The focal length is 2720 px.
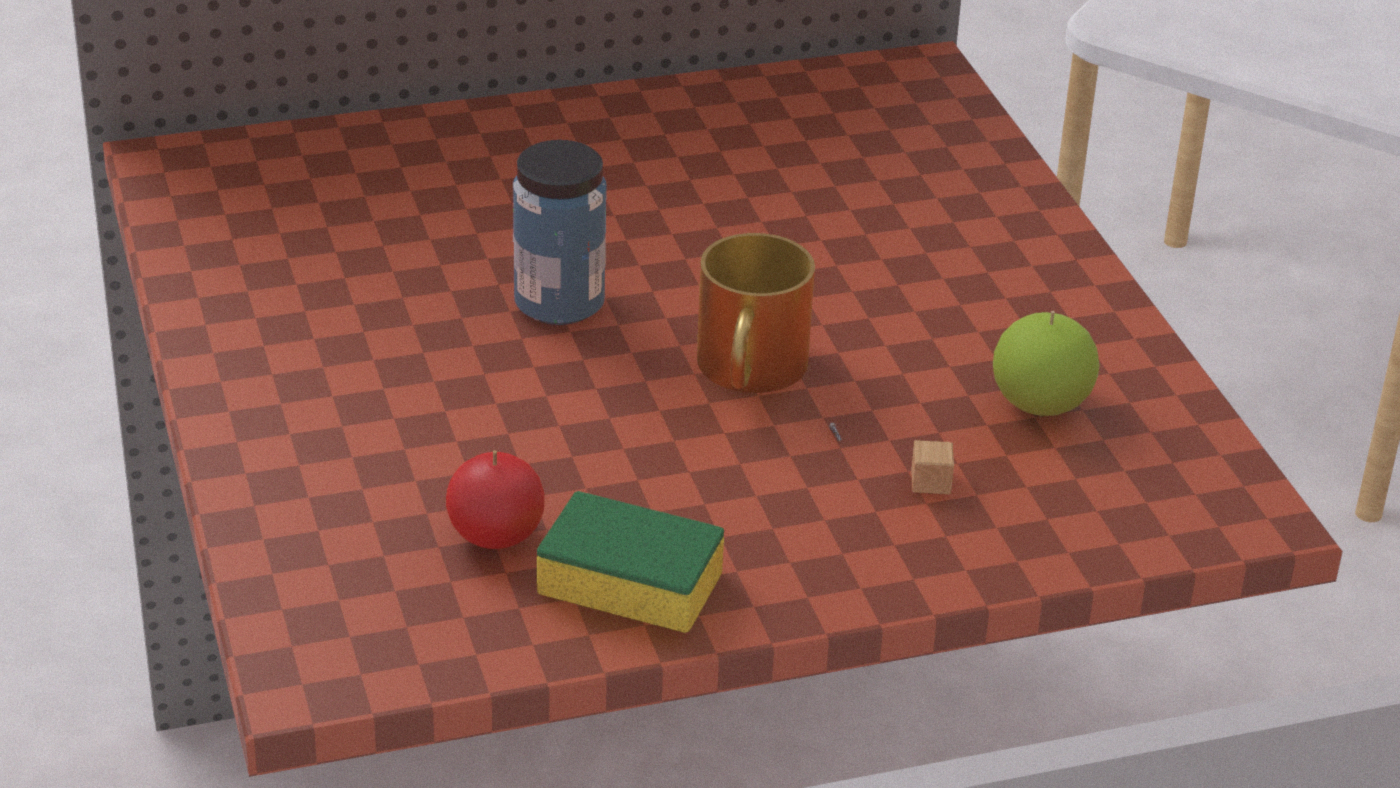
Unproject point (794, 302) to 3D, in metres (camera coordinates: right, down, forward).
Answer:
(0.065, -0.063, 1.865)

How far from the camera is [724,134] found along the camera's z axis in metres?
2.184

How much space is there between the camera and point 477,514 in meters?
1.716

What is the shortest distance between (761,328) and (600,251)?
0.145 metres

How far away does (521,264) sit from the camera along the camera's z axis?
1937 mm

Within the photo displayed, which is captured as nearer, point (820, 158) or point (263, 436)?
point (263, 436)

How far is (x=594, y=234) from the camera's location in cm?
192.1

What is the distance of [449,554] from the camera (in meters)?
1.746

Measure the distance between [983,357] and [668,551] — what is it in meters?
0.355

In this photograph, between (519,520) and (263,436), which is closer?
(519,520)

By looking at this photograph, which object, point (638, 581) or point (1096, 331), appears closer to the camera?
point (638, 581)

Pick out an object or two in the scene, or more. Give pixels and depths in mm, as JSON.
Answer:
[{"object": "mug", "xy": [755, 312], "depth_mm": 1859}, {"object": "sponge", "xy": [630, 561], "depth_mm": 1688}]

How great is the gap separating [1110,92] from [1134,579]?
191.1 centimetres

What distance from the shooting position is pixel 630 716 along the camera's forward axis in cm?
257.1

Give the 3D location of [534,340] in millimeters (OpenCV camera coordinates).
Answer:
(-118, -38, 1942)

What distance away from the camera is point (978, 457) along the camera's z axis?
1848mm

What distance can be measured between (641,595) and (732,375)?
223mm

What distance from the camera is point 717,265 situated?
1.913m
